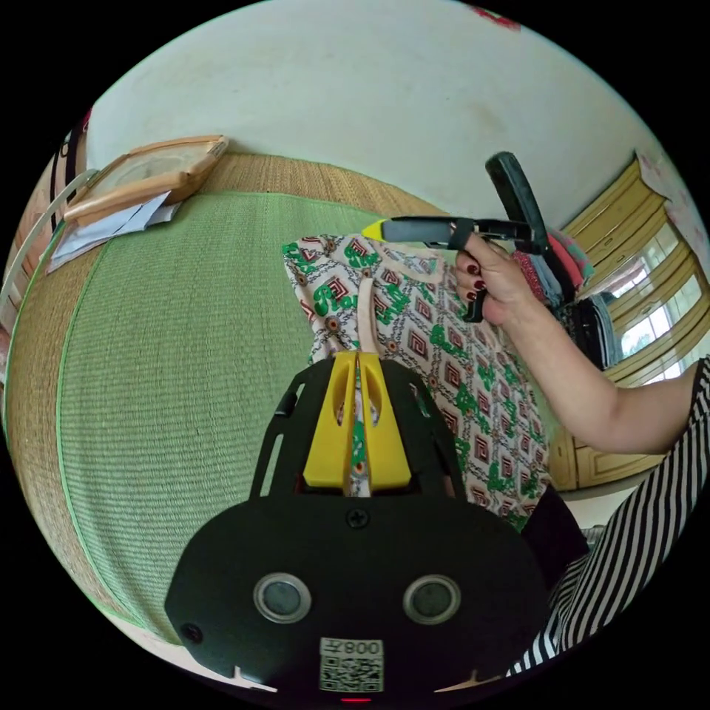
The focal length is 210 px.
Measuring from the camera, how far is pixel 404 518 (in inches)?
1.82

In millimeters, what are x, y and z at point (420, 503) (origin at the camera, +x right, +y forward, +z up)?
(18, 50, -40)

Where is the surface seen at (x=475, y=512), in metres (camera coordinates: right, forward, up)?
(0.035, 0.045, -0.044)

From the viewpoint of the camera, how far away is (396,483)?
62 millimetres

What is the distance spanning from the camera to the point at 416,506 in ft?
0.16

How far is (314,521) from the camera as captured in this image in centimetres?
4.6

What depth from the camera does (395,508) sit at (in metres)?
0.05

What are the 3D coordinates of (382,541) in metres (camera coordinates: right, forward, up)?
(0.006, 0.041, -0.046)

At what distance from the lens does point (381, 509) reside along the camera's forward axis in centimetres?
4.9

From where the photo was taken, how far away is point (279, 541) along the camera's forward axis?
40 millimetres

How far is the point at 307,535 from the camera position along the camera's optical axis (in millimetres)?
42

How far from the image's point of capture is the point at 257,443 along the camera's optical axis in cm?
18.3
